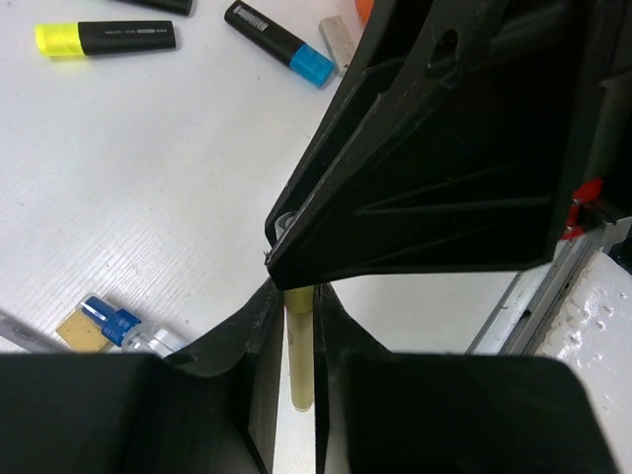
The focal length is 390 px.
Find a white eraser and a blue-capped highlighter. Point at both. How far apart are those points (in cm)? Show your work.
White eraser: pixel (332, 29), depth ≈ 34.5 cm
Blue-capped highlighter: pixel (288, 48), depth ≈ 33.1 cm
Difference in the image plane ≈ 4.6 cm
Depth difference = 34.5 − 33.1 = 1.4 cm
Distance = √(difference in the image plane² + depth difference²) = √(4.6² + 1.4²) = 4.8 cm
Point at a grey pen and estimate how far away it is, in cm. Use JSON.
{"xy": [14, 331], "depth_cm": 26.7}
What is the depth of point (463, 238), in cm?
10.9
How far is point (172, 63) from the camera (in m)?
0.329
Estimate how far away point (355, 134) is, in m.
0.096
